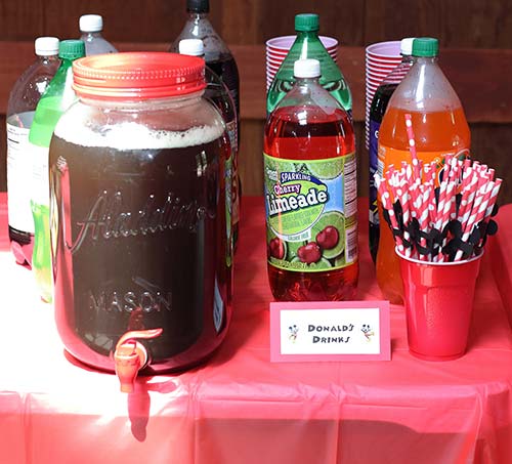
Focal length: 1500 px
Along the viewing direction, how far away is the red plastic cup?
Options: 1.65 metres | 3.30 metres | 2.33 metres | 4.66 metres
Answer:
1.65 metres
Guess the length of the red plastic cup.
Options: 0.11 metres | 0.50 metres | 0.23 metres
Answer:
0.11 metres
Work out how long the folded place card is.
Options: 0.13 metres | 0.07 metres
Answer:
0.13 metres
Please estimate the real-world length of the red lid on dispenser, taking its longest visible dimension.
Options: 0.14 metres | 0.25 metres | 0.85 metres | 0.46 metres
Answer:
0.14 metres
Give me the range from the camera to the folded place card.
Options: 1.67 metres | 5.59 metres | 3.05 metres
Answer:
1.67 metres
